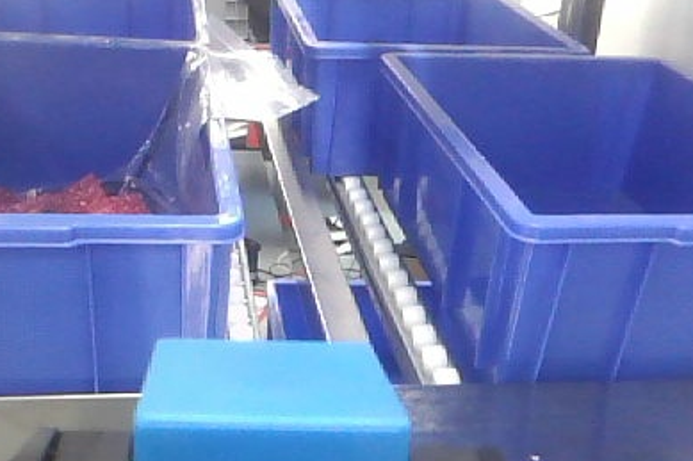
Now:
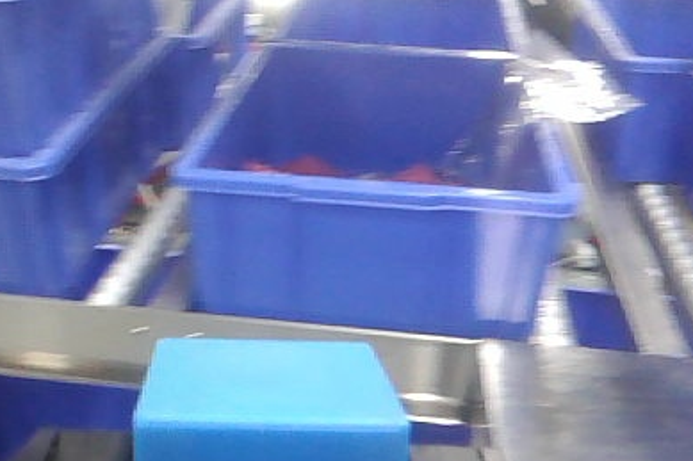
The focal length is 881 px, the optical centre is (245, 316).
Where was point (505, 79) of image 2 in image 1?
[185, 71]
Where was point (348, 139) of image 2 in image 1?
[19, 146]
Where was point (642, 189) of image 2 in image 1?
[343, 182]
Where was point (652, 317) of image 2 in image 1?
[354, 333]
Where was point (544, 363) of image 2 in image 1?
hidden
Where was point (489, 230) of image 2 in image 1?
[143, 263]
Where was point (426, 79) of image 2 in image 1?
[99, 73]
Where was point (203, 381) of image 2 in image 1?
moved
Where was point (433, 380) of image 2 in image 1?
hidden
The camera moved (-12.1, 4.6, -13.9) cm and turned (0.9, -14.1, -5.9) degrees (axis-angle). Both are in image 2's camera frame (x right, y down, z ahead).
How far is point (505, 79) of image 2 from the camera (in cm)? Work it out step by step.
In image 1: (185, 71)
Lens distortion: small
Corrected for the turn = (185, 71) rotated by (-0.9, 14.1, 5.9) degrees = (428, 88)
Parallax in x = 428 − 505 = -77 px
Pixels from centre = 428 − 245 = 183 px
Depth = (focal length × move right − pixels from centre × move ahead) ÷ parallax = (881 × (-12.1) − 183 × (-13.9)) ÷ (-77) = (-10660.1 − (-2543.7)) ÷ (-77) = -8116.4 ÷ (-77) = 105.4 cm
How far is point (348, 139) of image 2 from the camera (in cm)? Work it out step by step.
In image 1: (19, 146)
Lens distortion: small
Corrected for the turn = (19, 146) rotated by (-0.9, 14.1, 5.9) degrees = (258, 154)
Parallax in x = 258 − 348 = -90 px
Pixels from centre = 258 − 245 = 13 px
Depth = (focal length × move right − pixels from centre × move ahead) ÷ parallax = (881 × (-12.1) − 13 × (-13.9)) ÷ (-90) = (-10660.1 − (-180.7)) ÷ (-90) = -10479.4 ÷ (-90) = 116.4 cm
